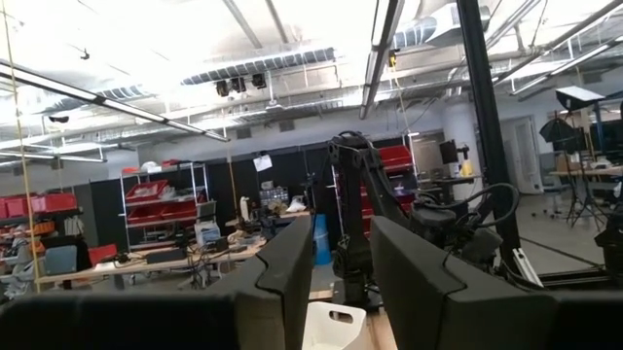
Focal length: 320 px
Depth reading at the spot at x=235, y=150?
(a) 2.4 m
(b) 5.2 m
b
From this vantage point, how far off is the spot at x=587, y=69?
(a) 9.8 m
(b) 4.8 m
b
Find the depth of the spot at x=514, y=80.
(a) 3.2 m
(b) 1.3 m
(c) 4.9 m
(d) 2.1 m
c
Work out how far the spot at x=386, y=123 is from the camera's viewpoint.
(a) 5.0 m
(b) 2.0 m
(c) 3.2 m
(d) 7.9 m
a
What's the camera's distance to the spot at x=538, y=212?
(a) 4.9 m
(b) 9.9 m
a
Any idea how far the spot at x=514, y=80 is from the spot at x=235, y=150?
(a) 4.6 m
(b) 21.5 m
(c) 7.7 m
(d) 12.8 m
a
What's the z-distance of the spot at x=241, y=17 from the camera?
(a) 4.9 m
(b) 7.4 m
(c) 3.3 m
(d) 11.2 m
c
